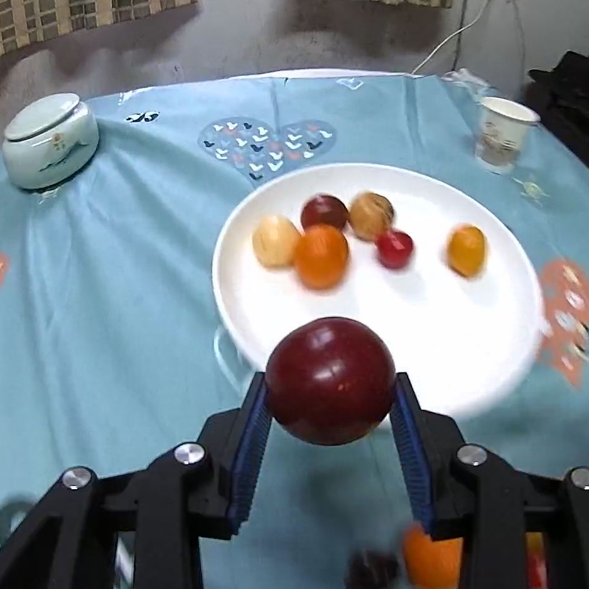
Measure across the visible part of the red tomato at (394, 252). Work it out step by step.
Real size ≈ 3.1 cm
Edges: (394, 230), (394, 269)
Apparent size = 269 − 230 = 39 px
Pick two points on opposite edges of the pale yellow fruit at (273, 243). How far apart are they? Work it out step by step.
Real size ≈ 4.1 cm
Edges: (266, 267), (282, 216)
Apparent size = √((282 − 266)² + (267 − 216)²) = 53 px
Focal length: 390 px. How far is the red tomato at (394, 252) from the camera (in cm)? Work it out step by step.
Depth = focal length × real size ÷ apparent size = 390 × 3.1 ÷ 39 = 31.0 cm
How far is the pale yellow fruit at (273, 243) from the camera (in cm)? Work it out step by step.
Depth = focal length × real size ÷ apparent size = 390 × 4.1 ÷ 53 = 30.2 cm
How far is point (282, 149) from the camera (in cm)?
43.1
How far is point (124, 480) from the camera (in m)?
0.07
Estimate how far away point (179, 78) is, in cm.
92.3
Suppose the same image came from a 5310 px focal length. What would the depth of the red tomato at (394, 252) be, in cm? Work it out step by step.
Depth = focal length × real size ÷ apparent size = 5310 × 3.1 ÷ 39 = 422.1 cm
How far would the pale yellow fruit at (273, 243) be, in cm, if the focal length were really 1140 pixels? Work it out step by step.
Depth = focal length × real size ÷ apparent size = 1140 × 4.1 ÷ 53 = 88.2 cm
